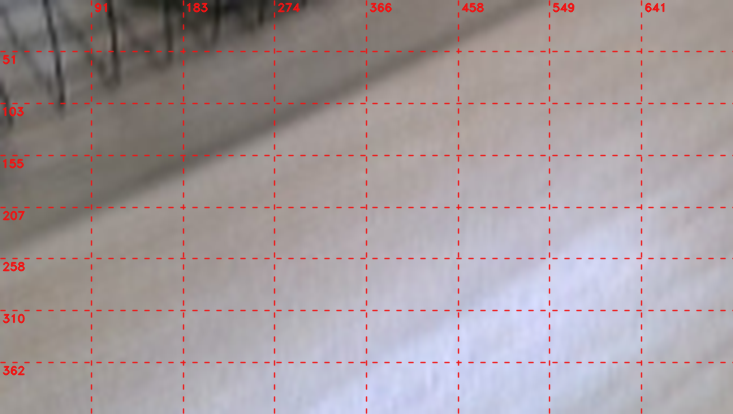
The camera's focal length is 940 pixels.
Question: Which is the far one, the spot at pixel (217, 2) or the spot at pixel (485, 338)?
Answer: The spot at pixel (217, 2).

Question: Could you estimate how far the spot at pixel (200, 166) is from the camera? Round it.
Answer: Approximately 21 centimeters.

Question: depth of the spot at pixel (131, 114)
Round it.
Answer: Approximately 22 centimeters.

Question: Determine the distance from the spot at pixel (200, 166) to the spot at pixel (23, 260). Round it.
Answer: Approximately 4 centimeters.

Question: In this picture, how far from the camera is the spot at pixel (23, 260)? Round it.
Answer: Approximately 19 centimeters.

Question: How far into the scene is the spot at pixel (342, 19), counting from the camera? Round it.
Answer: Approximately 24 centimeters.

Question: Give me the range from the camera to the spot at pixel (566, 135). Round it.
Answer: Approximately 23 centimeters.

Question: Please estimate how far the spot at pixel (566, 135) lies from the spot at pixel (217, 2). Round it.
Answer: Approximately 9 centimeters.

